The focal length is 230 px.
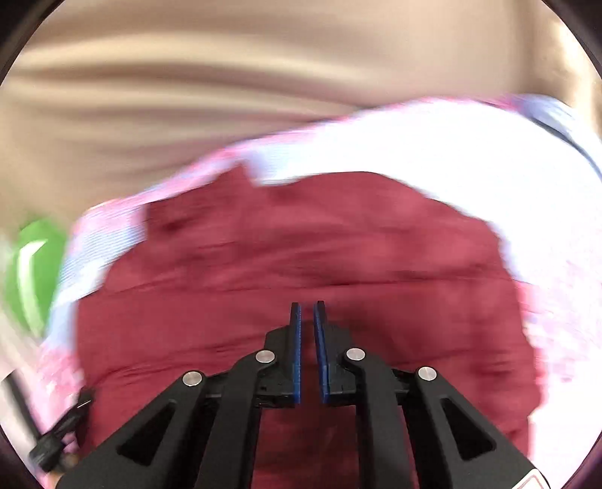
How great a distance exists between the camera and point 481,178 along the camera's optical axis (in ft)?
0.513

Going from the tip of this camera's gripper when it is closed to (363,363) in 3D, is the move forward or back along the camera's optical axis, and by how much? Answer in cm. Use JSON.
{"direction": "back", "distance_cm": 6.0}

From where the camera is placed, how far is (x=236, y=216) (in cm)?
19.3

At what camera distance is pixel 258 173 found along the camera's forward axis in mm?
247

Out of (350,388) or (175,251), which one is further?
(175,251)

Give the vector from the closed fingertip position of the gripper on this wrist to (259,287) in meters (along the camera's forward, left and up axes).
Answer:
(0.031, 0.030, 0.009)

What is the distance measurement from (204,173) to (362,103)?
24.8cm

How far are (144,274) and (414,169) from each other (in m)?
0.281

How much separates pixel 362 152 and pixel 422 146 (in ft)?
0.216

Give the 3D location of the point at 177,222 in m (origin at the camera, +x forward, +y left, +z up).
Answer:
(0.211, 0.126, 0.026)

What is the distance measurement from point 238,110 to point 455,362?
1.183 feet

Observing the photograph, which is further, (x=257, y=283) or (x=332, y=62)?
(x=332, y=62)

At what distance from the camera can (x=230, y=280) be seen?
168 mm

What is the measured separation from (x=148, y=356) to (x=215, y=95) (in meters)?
0.313

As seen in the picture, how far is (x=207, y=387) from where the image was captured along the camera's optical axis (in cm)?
6.2

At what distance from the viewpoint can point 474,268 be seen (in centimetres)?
12.2

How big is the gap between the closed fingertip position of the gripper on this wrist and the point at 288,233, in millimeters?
63

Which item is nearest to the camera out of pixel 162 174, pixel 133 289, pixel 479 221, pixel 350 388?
pixel 350 388

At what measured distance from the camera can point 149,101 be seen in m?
0.228

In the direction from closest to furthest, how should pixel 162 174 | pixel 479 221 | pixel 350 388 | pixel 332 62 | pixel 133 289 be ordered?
pixel 350 388, pixel 479 221, pixel 133 289, pixel 332 62, pixel 162 174

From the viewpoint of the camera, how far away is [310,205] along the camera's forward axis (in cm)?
17.8

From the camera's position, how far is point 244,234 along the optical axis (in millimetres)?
180

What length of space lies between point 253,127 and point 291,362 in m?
0.326

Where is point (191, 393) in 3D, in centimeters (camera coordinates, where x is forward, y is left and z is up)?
(5.5, 3.3, -4.4)

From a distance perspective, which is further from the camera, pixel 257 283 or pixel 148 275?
pixel 148 275

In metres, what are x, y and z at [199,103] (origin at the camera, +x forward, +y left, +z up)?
(0.255, 0.141, 0.201)

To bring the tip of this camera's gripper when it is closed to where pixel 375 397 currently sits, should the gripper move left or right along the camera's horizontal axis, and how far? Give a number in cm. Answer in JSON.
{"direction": "right", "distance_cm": 2.0}
